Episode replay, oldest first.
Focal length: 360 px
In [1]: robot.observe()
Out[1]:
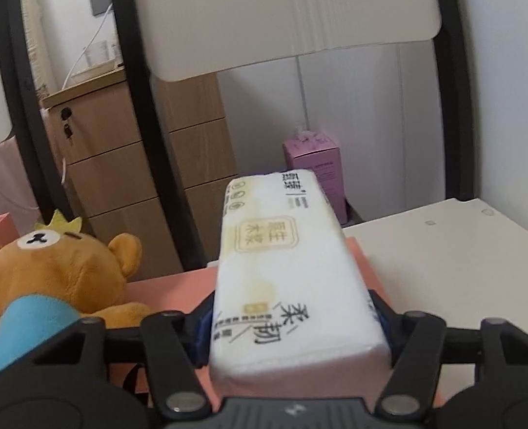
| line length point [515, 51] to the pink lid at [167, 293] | 379 millimeters. |
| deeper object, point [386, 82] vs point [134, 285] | Point [386, 82]. |
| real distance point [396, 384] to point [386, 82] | 617 millimeters. |
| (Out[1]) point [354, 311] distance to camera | 101 millimeters. |
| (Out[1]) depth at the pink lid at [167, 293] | 276 millimeters. |
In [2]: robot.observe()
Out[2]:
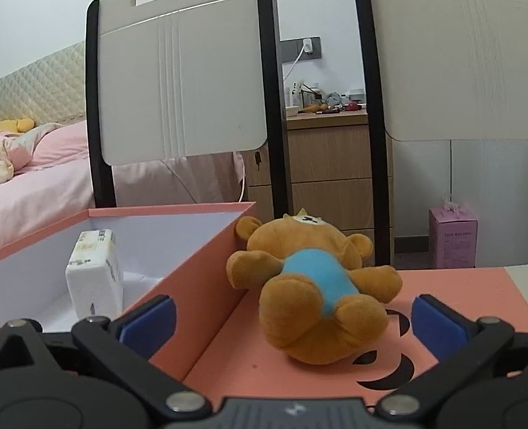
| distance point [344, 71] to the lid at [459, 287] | 1103 millimeters. |
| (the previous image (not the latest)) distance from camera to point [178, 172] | 345 millimeters. |
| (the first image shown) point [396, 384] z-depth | 61 millimeters. |
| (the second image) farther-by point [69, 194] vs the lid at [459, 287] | 208 millimeters. |
